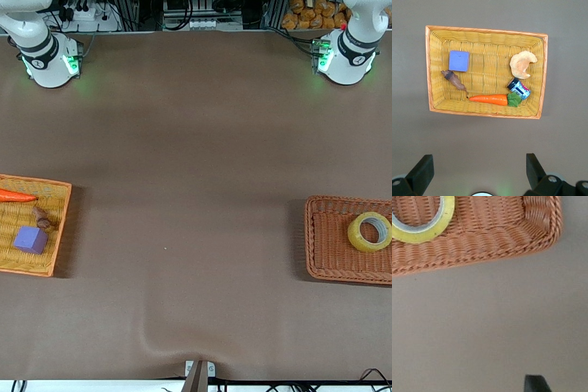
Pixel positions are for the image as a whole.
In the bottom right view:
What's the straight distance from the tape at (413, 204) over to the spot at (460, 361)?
0.267 meters

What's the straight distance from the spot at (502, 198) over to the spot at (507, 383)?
0.307 meters

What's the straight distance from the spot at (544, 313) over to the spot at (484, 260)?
0.156 meters

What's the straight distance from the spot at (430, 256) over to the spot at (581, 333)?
0.285 meters

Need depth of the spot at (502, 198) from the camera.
0.548 meters

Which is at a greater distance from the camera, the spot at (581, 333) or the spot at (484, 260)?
The spot at (581, 333)

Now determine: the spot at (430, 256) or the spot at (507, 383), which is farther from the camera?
The spot at (507, 383)

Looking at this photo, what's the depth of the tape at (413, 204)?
0.533 meters

